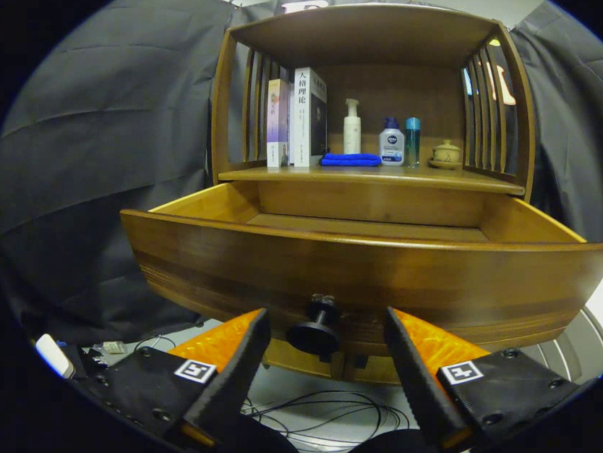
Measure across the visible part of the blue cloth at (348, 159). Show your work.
Real size ~ 13.4 cm
Edge pixels: (322, 159), (380, 160)
Size in pixels = sqrt((380 - 322)**2 + (160 - 159)**2) = 58 px
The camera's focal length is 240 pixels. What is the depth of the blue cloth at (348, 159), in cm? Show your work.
Depth = focal length * real size / size in pixels = 240 * 13.4 / 58 = 55.4 cm
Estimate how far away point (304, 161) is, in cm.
50.4
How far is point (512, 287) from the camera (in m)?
0.132
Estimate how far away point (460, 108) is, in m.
0.546
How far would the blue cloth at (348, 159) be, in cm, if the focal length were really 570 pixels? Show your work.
Depth = focal length * real size / size in pixels = 570 * 13.4 / 58 = 131.7 cm
